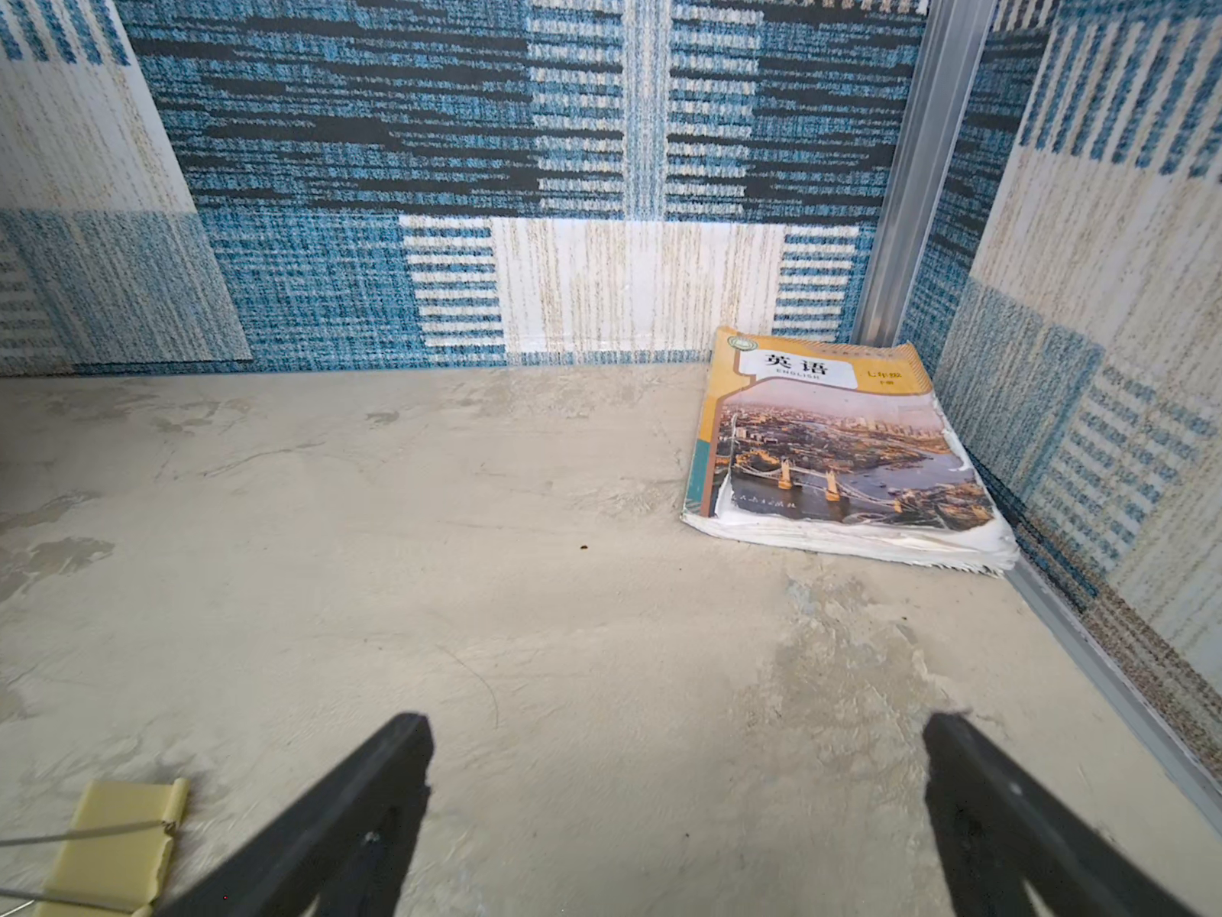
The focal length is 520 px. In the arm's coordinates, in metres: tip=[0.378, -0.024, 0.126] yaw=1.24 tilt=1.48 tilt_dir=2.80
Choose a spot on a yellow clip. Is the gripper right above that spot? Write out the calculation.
Yellow clip: at (118, 842)
Spot straight below the gripper: below the picture
Gap right in the picture ~ -0.177 m
Gap up in the picture ~ 0.025 m
Picture right, in the arm's axes = (cos(yaw), sin(yaw)) = (cos(1.24), sin(1.24)) = (0.325, 0.946)
Picture up, in the arm's axes = (-sin(yaw), cos(yaw)) = (-0.946, 0.325)
Move = gap right * picture right + gap up * picture up = -0.177 * (0.325, 0.946) + 0.025 * (-0.946, 0.325) = (-0.081, -0.159) m
New position = tip + move = (0.378, -0.024) + (-0.081, -0.159) = (0.297, -0.183) m
Distance to move = sqrt((-0.081)**2 + (-0.159)**2) = 0.178 m
Lined up (within 0.02 m)? 0.178 >= 0.02, so no
